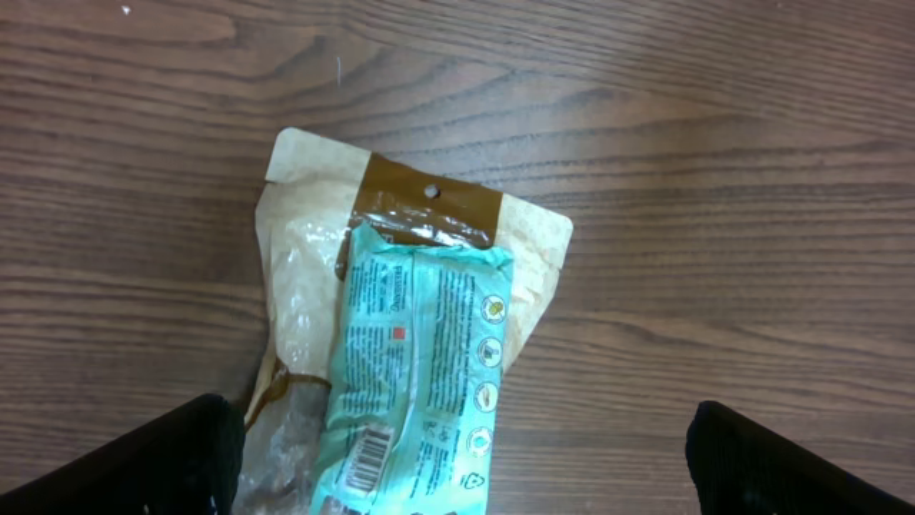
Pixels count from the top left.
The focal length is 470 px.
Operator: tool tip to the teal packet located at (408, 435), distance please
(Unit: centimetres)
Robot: 11.5
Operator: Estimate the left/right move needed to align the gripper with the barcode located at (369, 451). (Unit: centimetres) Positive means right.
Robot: -3.7
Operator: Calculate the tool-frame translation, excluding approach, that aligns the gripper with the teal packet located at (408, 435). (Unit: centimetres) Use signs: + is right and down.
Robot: [-2.1, 8.4]
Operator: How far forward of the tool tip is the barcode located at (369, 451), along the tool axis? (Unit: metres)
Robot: 0.070
